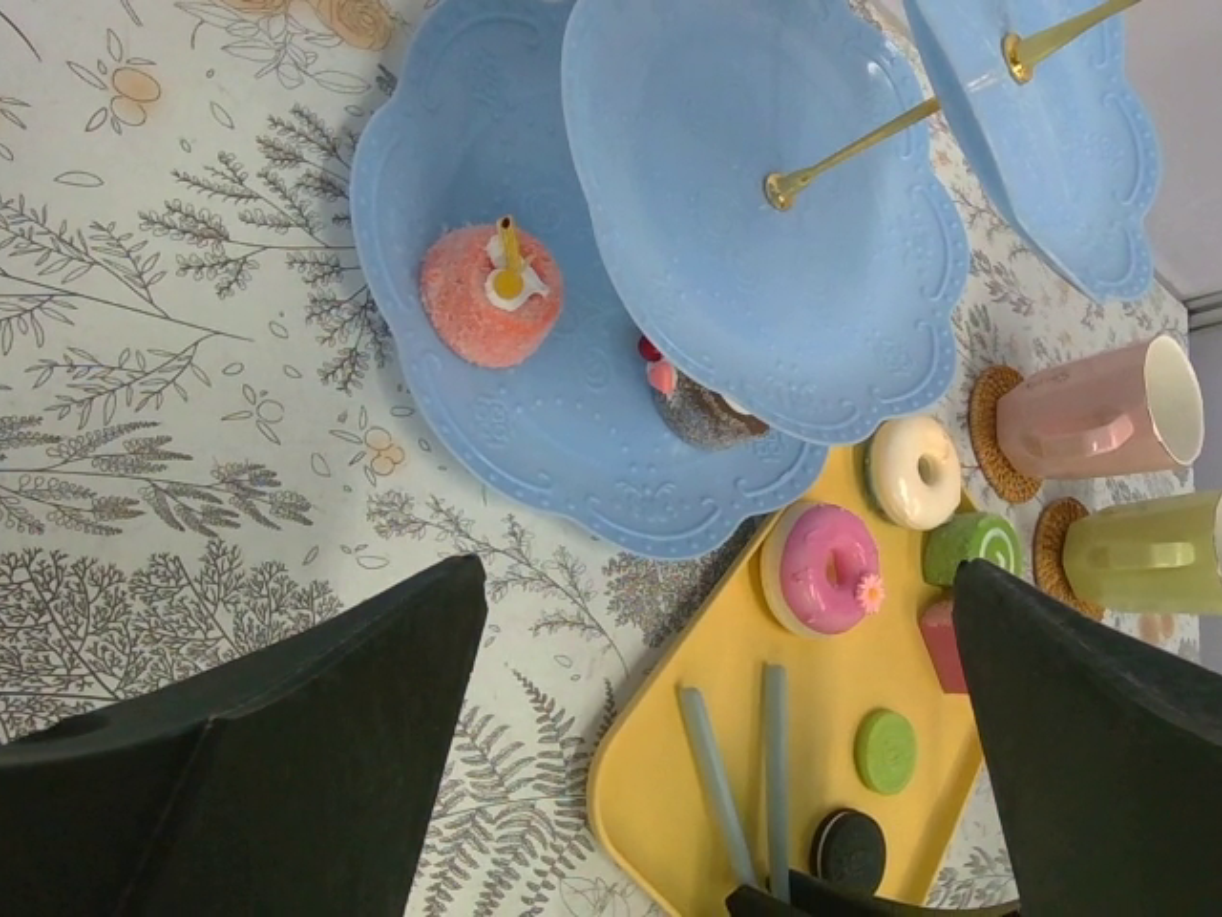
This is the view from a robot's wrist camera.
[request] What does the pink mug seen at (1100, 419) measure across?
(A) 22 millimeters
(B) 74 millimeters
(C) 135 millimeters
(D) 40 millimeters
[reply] (B) 74 millimeters
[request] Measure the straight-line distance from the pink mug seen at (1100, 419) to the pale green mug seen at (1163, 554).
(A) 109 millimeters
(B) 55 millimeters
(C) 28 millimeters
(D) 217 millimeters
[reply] (A) 109 millimeters
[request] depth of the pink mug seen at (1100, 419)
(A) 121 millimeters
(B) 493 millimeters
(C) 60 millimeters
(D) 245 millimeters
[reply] (B) 493 millimeters
